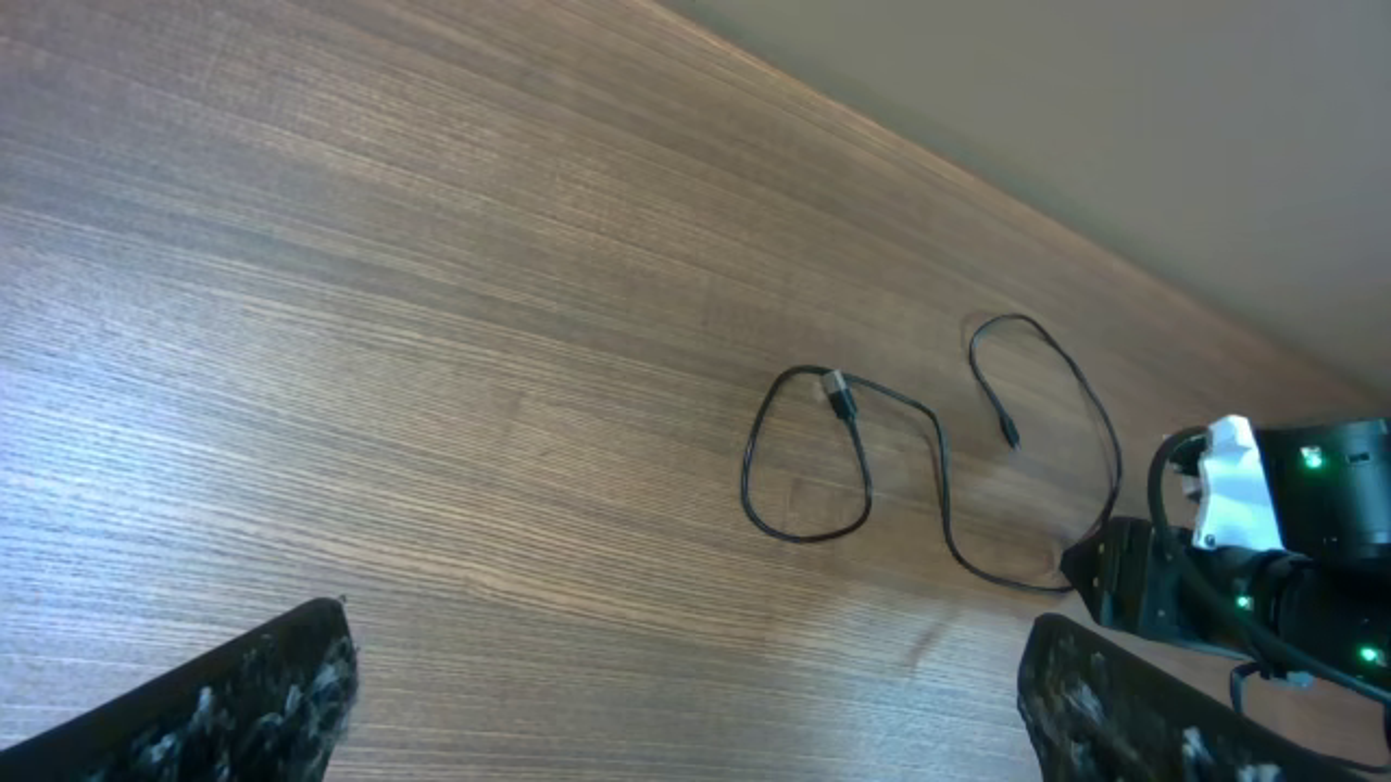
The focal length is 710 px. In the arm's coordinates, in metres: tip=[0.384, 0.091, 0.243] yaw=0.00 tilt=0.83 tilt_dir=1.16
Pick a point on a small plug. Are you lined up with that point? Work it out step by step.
Small plug: pixel (833, 381)
Spot straight below the gripper: (466, 612)
Offset right in the picture ~ 0.208 m
Offset up in the picture ~ 0.141 m
Picture right, in the arm's axes = (cos(yaw), sin(yaw)) = (cos(0.00), sin(0.00)) = (1.000, 0.000)
Picture up, in the arm's axes = (-sin(yaw), cos(yaw)) = (0.000, 1.000)
Move = offset right * picture right + offset up * picture up = 0.208 * (1.000, 0.000) + 0.141 * (0.000, 1.000) = (0.208, 0.141) m
New position = tip + move = (0.384, 0.091) + (0.208, 0.141) = (0.592, 0.232) m
Distance to move = sqrt(0.208**2 + 0.141**2) = 0.251 m
Lined up (within 0.02 m)? 0.251 >= 0.02, so no
